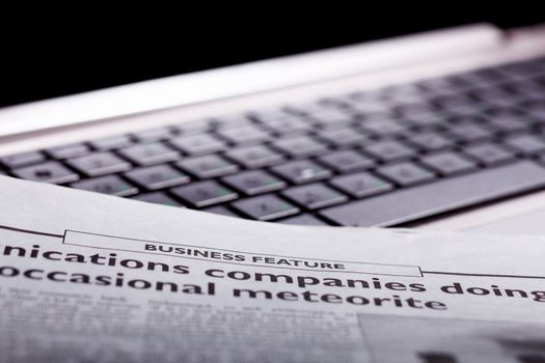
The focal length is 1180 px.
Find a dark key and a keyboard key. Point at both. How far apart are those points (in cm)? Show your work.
Dark key: at (107, 186), depth ≈ 29.4 cm
Keyboard key: at (47, 173), depth ≈ 29.7 cm
Gap in the image plane ≈ 1.6 cm
Depth gap = 29.7 - 29.4 = 0.3 cm
Distance = √(gap in the image plane² + depth gap²) = √(1.6² + 0.3²) = 1.6 cm
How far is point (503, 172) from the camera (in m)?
0.320
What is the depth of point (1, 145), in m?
0.311
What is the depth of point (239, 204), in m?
0.289
